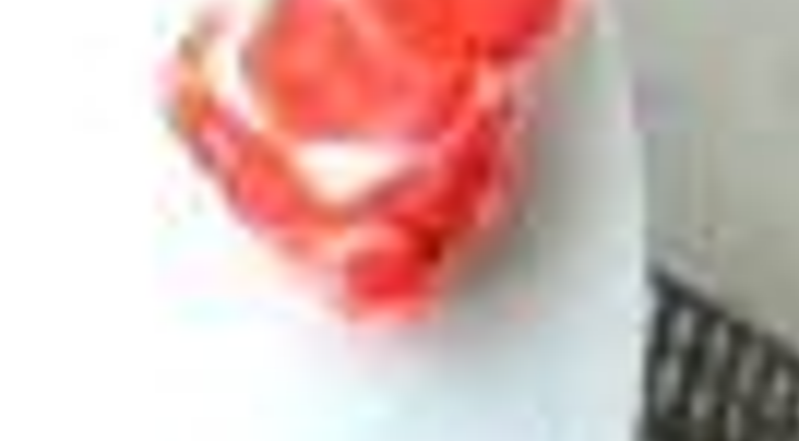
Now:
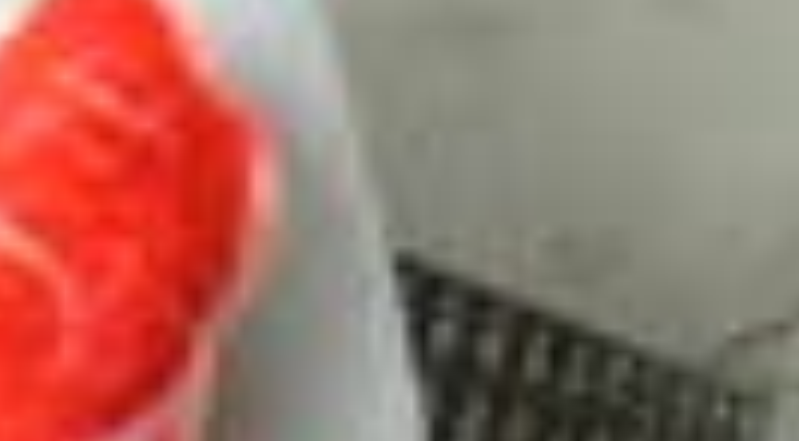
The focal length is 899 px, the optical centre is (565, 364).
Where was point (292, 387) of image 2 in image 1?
[563, 135]
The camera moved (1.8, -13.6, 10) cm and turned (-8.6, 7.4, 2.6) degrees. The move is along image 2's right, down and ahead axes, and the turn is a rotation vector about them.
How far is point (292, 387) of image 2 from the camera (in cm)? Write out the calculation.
Same point in image 1: (563, 135)
Lens distortion: small
Corrected for the turn = (563, 135) rotated by (8.6, -7.4, -2.6) degrees = (429, -16)
Parallax in y = -16 - 387 = -403 px
Pixels from centre = -16 - 364 = -380 px
Depth = (focal length × move down - pixels from centre × move ahead) / parallax = (899 × (-13.6) - (-380) × 10) / (-403) = (-12226.4 - (-3800)) / (-403) = -8426.4 / (-403) = 20.9 cm
